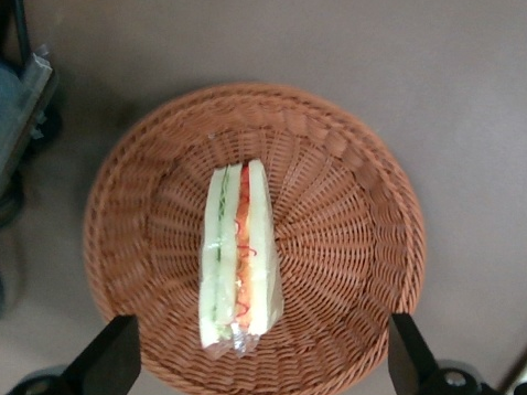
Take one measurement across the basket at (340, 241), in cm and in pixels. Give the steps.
Physical size ≈ 28.9 cm
Edge pixels: (168, 383), (337, 107)
Size in the image = √((337 - 168)² + (383 - 107)²) = 324 px
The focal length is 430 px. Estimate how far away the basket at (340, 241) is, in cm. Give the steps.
Depth = focal length × physical size / size in the image = 430 × 28.9 / 324 = 38.4 cm
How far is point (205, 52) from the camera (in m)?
0.39
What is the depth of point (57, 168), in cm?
41.0
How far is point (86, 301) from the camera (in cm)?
43.4
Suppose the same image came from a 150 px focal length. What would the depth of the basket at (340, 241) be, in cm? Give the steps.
Depth = focal length × physical size / size in the image = 150 × 28.9 / 324 = 13.4 cm
